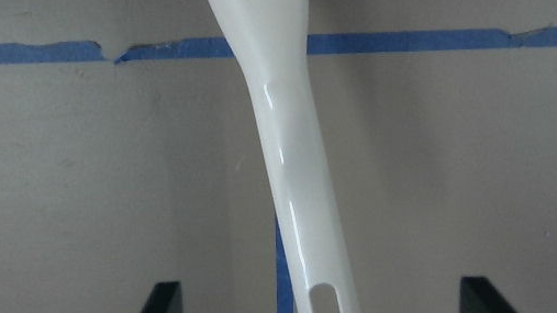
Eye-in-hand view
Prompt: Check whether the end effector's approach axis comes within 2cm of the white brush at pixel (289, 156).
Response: no

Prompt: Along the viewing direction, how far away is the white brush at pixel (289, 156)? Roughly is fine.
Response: 19cm

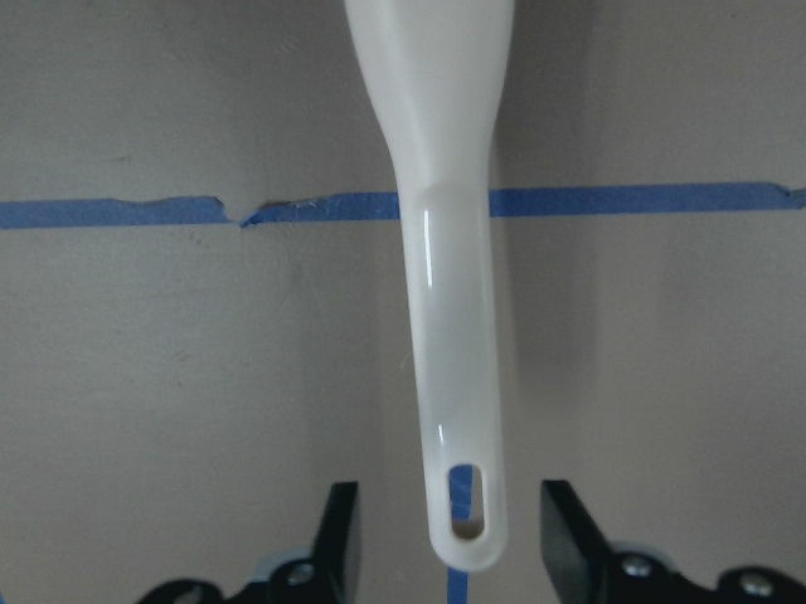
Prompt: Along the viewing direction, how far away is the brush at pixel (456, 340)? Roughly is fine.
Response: 15cm

